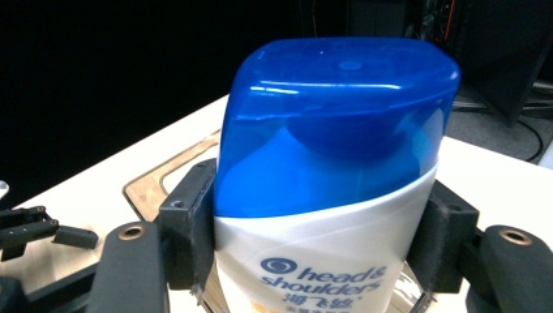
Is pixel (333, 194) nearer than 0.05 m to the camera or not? no
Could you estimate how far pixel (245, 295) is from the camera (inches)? 3.3 in
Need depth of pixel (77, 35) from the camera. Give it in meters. 0.773 m
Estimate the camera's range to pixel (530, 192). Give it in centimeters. 28.7 cm
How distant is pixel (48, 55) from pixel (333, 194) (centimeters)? 97.0 cm
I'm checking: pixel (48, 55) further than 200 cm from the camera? no
